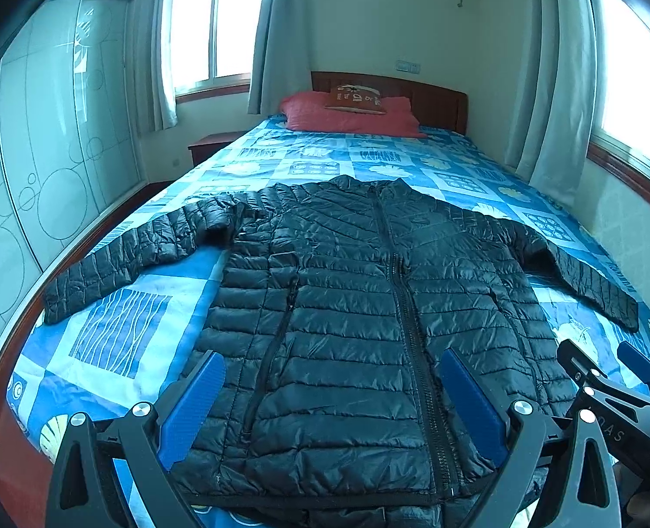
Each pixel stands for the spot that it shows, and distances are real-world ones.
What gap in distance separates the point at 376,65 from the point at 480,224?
5.428 ft

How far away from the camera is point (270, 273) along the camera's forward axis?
35.9 cm

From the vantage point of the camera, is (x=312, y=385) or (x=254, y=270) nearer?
(x=312, y=385)

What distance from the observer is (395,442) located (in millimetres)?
169

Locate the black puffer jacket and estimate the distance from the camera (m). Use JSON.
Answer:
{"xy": [356, 318], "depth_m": 0.309}

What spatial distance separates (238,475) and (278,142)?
1.199 m

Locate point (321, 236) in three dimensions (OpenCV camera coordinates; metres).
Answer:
(-0.006, -0.045, 0.438)

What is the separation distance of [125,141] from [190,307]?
2366 mm

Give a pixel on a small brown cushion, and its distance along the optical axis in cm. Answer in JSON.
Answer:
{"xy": [358, 97], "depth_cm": 135.8}

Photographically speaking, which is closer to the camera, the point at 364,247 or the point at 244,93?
the point at 364,247

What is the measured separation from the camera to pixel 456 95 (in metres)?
1.516

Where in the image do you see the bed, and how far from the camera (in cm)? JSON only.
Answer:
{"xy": [126, 331], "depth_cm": 28.3}

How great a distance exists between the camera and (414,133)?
1389 mm

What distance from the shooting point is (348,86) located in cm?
141.6

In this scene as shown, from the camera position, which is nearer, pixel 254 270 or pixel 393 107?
pixel 254 270

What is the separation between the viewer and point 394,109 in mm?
1426

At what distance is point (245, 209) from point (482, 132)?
1683 millimetres

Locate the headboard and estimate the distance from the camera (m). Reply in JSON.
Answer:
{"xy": [421, 99], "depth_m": 1.561}

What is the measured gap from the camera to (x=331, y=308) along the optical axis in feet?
1.039

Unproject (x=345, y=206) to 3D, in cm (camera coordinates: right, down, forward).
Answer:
(4.3, -12.1, 54.8)

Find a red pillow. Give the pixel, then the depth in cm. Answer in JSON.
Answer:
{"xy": [352, 118], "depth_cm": 136.1}

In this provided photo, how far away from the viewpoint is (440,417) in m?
0.201
